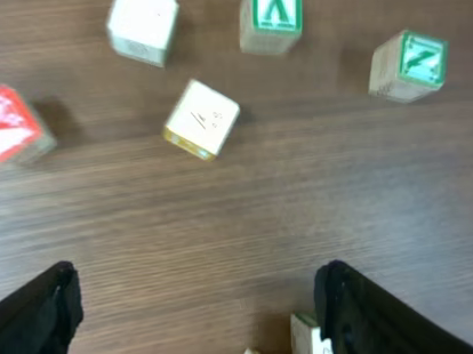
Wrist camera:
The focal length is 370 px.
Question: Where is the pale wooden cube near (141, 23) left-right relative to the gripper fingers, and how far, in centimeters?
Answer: 3.4cm left

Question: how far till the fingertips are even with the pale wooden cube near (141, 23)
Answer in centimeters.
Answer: 14.0cm

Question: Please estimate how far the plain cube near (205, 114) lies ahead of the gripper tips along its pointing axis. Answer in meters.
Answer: 0.115m

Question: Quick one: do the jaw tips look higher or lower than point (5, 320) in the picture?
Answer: higher

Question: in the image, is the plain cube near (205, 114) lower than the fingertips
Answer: no

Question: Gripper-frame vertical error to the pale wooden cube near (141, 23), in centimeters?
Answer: 4.5cm up

